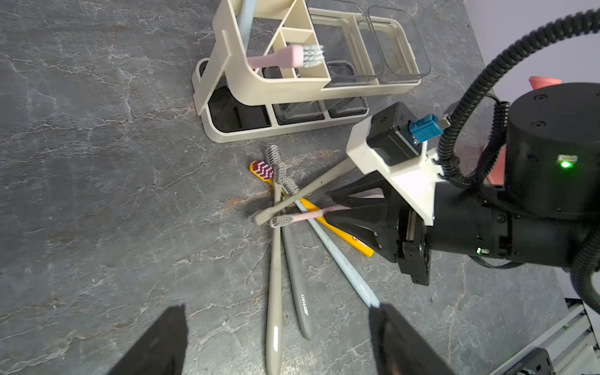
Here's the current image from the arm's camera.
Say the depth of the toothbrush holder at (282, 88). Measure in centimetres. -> It's 20.6 cm away.
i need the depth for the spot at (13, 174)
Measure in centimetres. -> Depth: 18.6 cm.
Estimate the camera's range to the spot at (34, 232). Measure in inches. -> It's 7.4 in away.
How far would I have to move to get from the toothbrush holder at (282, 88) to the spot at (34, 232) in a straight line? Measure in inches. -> Somewhere around 8.1 in.
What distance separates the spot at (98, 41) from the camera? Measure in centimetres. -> Approximately 23.2 cm.
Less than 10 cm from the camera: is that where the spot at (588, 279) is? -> Nope
